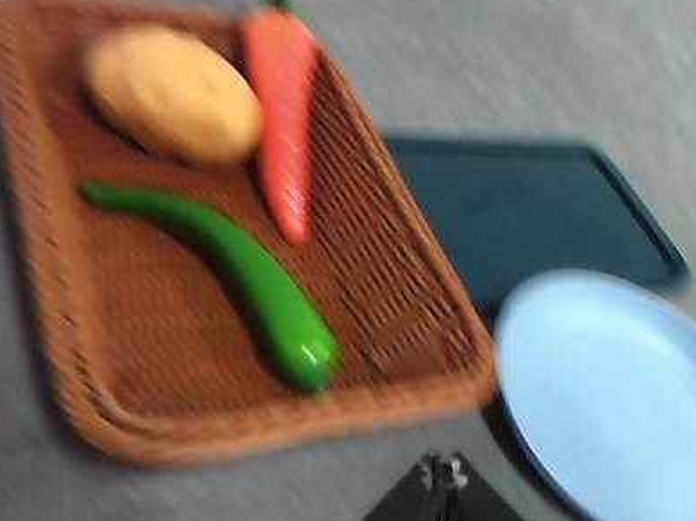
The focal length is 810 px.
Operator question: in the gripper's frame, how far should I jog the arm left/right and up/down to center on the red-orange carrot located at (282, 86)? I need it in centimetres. 9.1 cm to the left / 3.3 cm up
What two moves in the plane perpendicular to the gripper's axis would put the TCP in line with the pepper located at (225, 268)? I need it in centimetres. 10.8 cm to the left / 4.7 cm down
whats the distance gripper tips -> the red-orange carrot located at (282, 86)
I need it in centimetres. approximately 37.6 cm
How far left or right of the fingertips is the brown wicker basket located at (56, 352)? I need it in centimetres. 14.3 cm to the left
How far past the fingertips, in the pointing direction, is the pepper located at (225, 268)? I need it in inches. approximately 10.7 in
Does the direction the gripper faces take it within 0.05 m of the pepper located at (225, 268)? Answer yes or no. no
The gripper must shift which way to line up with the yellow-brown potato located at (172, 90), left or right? left
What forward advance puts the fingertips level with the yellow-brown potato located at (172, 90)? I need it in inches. approximately 12.7 in
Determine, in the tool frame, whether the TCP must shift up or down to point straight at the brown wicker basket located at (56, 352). down
